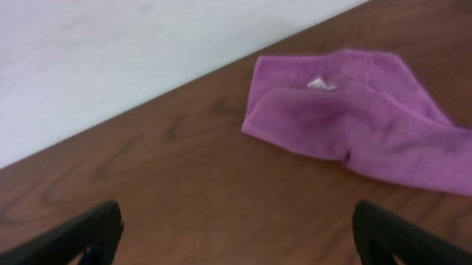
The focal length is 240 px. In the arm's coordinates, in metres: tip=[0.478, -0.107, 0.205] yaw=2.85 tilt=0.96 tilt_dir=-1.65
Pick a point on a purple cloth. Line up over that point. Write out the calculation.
Purple cloth: pixel (372, 124)
Where the gripper would land: (285, 246)
Error right in the picture ≈ 0.117 m
Error up in the picture ≈ 0.129 m
Picture right, in the arm's axes = (cos(yaw), sin(yaw)) = (cos(2.85), sin(2.85)) = (-0.958, 0.287)
Picture up, in the arm's axes = (-sin(yaw), cos(yaw)) = (-0.287, -0.958)
Move = error right × picture right + error up × picture up = 0.117 × (-0.958, 0.287) + 0.129 × (-0.287, -0.958) = (-0.149, -0.090) m
Goal = tip + move = (0.478, -0.107) + (-0.149, -0.090) = (0.329, -0.197) m
Distance to move = √((-0.149)² + (-0.090)²) = 0.174 m
Lined up to begin with (within 0.02 m)? 0.174 ≥ 0.02, so no
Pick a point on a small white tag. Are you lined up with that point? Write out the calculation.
Small white tag: pixel (317, 84)
Where the gripper would land: (285, 246)
Error right in the picture ≈ 0.063 m
Error up in the picture ≈ 0.193 m
Picture right, in the arm's axes = (cos(yaw), sin(yaw)) = (cos(2.85), sin(2.85)) = (-0.958, 0.287)
Picture up, in the arm's axes = (-sin(yaw), cos(yaw)) = (-0.287, -0.958)
Move = error right × picture right + error up × picture up = 0.063 × (-0.958, 0.287) + 0.193 × (-0.287, -0.958) = (-0.116, -0.167) m
Goal = tip + move = (0.478, -0.107) + (-0.116, -0.167) = (0.362, -0.274) m
Distance to move = √((-0.116)² + (-0.167)²) = 0.203 m
Lined up (within 0.02 m)? 0.203 ≥ 0.02, so no
